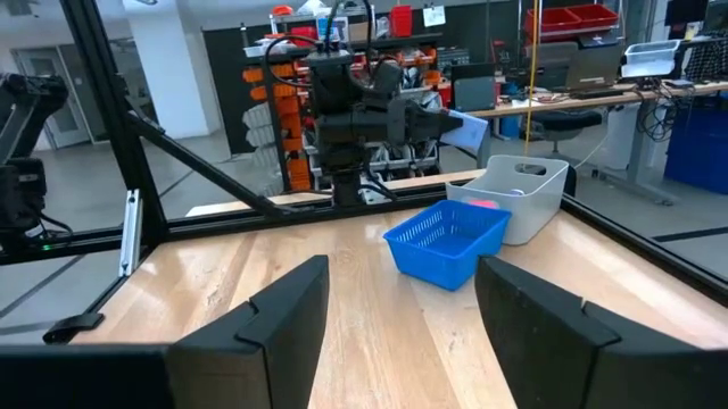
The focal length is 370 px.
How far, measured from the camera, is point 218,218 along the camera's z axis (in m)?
0.712

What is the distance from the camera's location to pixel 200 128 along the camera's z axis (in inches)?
195.86

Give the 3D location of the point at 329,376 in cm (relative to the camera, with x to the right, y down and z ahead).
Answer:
(-3.4, 16.0, 34.1)

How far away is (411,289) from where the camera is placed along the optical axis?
1.506 ft

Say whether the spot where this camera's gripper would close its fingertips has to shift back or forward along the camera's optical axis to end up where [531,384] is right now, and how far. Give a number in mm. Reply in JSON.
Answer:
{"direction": "back", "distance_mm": 33}

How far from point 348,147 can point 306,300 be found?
56.8 centimetres

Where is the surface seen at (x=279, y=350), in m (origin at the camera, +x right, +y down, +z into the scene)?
(-0.015, 0.026, 0.064)

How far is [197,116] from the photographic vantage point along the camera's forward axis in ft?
16.155

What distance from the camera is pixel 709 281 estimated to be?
386 mm

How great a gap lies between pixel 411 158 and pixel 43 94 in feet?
6.306

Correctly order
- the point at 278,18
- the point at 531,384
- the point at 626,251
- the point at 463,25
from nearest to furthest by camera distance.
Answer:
the point at 531,384, the point at 626,251, the point at 278,18, the point at 463,25

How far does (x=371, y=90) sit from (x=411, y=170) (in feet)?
6.212

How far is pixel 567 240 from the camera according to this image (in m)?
0.530

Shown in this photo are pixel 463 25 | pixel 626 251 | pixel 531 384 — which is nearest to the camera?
pixel 531 384

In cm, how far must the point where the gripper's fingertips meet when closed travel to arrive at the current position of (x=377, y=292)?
36.4

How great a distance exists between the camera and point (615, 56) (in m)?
2.487

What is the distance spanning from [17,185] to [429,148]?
2.041 meters

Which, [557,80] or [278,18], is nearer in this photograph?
[557,80]

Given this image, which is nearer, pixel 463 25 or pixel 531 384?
pixel 531 384

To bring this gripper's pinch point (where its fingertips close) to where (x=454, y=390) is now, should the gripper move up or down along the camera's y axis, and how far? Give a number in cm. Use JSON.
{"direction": "down", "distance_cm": 14.1}

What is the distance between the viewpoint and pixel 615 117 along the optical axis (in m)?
2.807

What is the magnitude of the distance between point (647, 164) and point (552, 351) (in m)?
3.444

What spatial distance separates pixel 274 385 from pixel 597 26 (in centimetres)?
591.0

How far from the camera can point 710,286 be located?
1.272 feet

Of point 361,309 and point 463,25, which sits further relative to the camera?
point 463,25

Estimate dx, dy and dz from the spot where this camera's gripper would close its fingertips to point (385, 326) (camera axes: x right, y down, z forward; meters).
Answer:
(0.010, 0.114, 0.290)

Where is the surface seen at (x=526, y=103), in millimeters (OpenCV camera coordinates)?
(991, -627, 2263)
